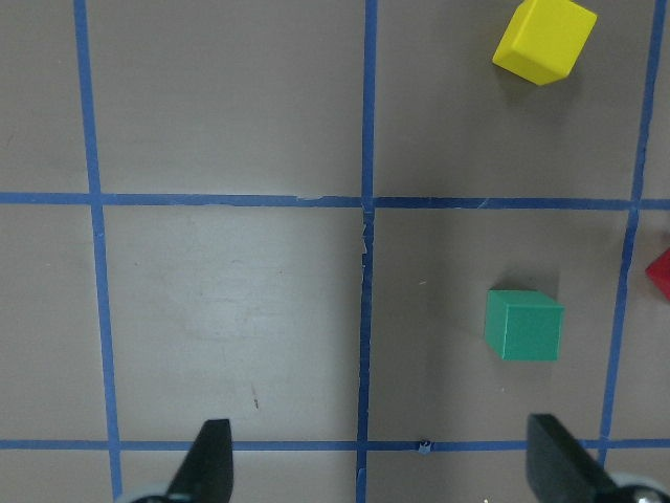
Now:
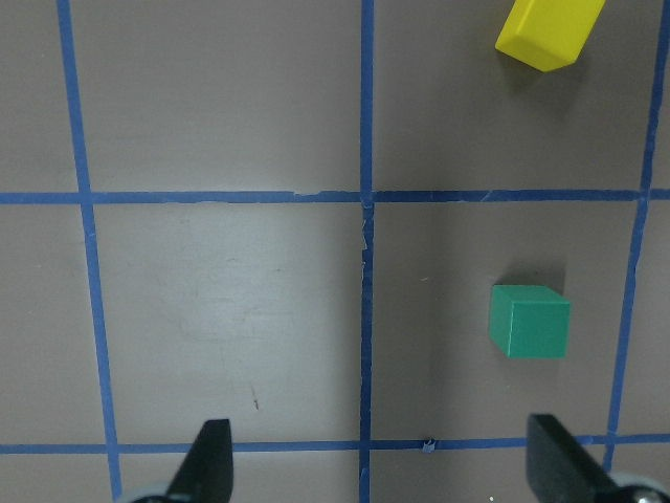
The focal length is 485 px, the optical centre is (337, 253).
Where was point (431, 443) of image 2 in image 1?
[427, 445]
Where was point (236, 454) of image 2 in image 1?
[235, 453]
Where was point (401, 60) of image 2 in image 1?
[402, 71]
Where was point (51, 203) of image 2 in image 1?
[62, 204]
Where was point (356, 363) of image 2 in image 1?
[355, 364]
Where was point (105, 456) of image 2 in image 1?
[106, 453]
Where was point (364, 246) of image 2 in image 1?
[364, 250]
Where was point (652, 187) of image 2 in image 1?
[643, 197]
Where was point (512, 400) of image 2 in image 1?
[507, 403]
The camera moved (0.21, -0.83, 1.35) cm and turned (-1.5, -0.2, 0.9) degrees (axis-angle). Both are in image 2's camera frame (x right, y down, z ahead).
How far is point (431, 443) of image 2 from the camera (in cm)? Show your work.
Same point in image 1: (427, 445)
Lens distortion: small
Corrected for the turn = (427, 445) rotated by (1.5, 0.2, -0.9) degrees = (431, 429)
Disparity in y = 429 - 443 = -14 px
Pixels from centre = 429 - 253 = 176 px
Depth = (focal length * move down - pixels from centre * move ahead) / disparity = (485 * (-0.83) - 176 * 1.35) / (-14) = (-402.55 - 237.6) / (-14) = -640.15 / (-14) = 45.7 cm
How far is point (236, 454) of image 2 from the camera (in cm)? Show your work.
Same point in image 1: (235, 453)
Lens distortion: small
Corrected for the turn = (235, 453) rotated by (1.5, 0.2, -0.9) degrees = (241, 440)
Disparity in y = 440 - 454 = -14 px
Pixels from centre = 440 - 253 = 187 px
Depth = (focal length * move down - pixels from centre * move ahead) / disparity = (485 * (-0.83) - 187 * 1.35) / (-14) = (-402.55 - 252.45) / (-14) = -655 / (-14) = 46.8 cm
